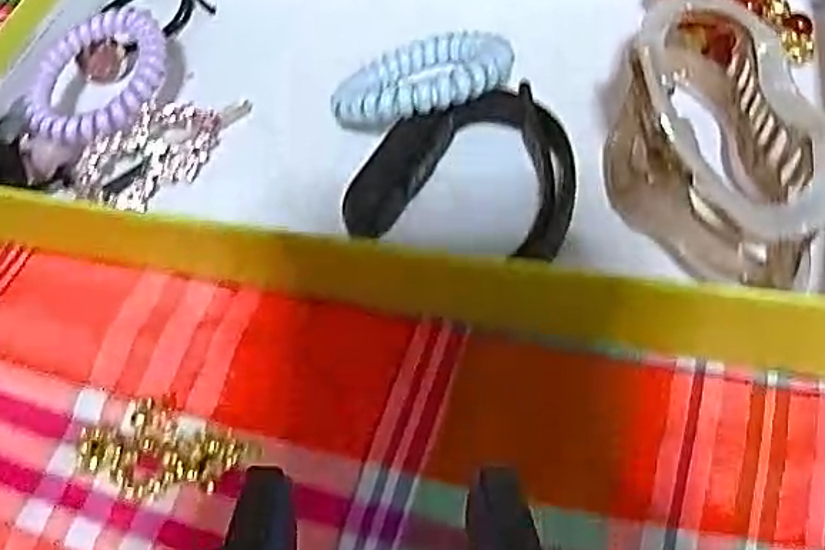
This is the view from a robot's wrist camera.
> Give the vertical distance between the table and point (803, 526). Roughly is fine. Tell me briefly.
Its height is 0 centimeters.
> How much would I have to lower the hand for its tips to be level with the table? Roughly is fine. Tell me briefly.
The drop is 6 centimeters.
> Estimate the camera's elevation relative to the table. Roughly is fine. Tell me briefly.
It's 19 centimeters up.
